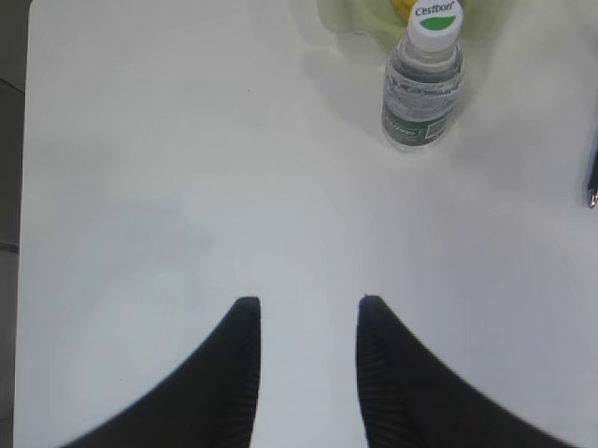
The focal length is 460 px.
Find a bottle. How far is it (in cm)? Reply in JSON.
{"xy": [424, 67], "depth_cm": 31.3}
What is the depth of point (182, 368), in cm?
8.3
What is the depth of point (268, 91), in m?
0.486
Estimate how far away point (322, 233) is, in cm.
44.0
